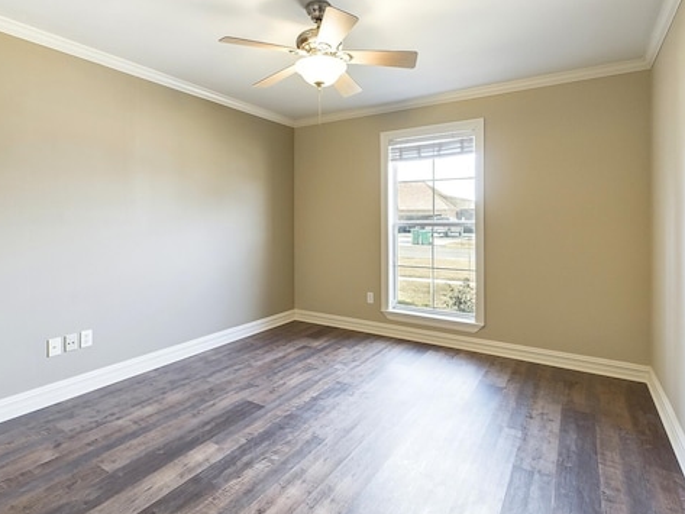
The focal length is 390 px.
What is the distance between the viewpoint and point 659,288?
269 centimetres

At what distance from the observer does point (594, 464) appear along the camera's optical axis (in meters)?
2.08

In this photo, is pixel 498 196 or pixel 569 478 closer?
pixel 569 478

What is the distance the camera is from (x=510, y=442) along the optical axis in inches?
90.5

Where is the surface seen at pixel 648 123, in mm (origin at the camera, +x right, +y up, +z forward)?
(2413, 1059, 2911)

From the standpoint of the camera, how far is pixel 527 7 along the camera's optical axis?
220 centimetres

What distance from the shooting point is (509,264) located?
3600 millimetres

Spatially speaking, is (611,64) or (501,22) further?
(611,64)

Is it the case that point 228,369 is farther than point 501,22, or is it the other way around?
point 228,369

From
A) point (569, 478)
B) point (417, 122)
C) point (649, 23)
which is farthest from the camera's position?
point (417, 122)

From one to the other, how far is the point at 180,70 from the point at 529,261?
350cm

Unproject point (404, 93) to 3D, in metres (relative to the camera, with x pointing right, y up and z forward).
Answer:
(0.63, 1.64, 3.72)

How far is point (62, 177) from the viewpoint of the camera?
2790 millimetres

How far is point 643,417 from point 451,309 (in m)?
1.79

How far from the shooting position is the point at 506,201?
11.7 feet

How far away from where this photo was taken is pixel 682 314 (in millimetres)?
2105

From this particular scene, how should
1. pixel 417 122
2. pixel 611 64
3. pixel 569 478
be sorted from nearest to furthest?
1. pixel 569 478
2. pixel 611 64
3. pixel 417 122

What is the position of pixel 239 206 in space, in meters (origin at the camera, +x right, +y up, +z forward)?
(-1.10, 0.57, 4.17)

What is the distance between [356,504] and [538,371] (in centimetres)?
218

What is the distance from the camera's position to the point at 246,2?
2185 mm

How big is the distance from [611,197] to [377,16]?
237 centimetres

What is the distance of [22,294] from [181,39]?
2.05 meters

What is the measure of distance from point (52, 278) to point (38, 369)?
0.62 metres
